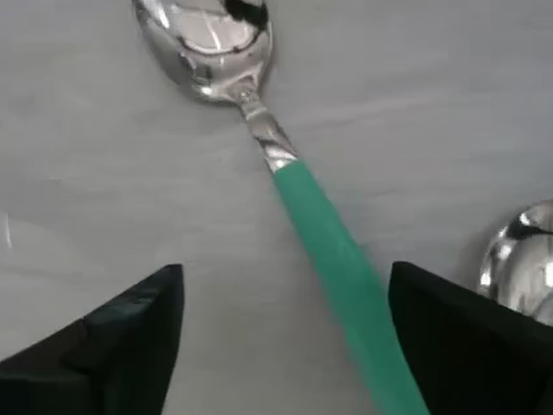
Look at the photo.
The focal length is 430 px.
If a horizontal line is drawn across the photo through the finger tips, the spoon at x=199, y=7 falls above it.
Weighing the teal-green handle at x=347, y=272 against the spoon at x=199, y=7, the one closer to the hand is the teal-green handle.
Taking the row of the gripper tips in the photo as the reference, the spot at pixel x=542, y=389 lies below it.
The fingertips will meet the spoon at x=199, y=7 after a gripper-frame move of 2.4 cm to the left, 7.0 cm up and 5.2 cm forward.
